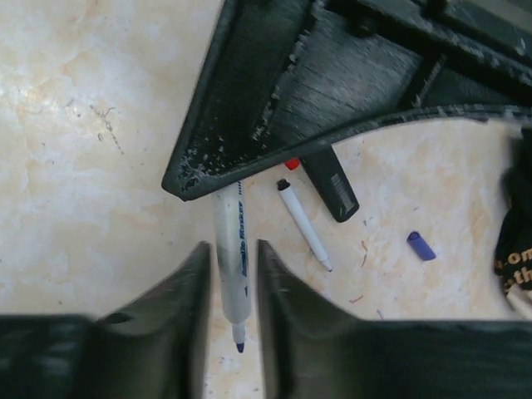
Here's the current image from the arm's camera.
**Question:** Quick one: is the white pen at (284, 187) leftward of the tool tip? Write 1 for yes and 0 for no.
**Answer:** 0

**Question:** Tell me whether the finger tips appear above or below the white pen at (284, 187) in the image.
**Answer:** In the image, the finger tips are below the white pen at (284, 187).

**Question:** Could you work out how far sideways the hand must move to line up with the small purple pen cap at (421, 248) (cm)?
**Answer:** Roughly 16.4 centimetres to the right for the small purple pen cap at (421, 248).

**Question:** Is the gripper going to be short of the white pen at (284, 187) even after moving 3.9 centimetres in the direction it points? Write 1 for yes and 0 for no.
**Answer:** 1

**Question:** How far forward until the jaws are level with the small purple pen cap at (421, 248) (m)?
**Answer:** I'd say 0.095 metres.

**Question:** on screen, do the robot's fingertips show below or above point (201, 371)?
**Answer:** The robot's fingertips appear above point (201, 371) in the photo.

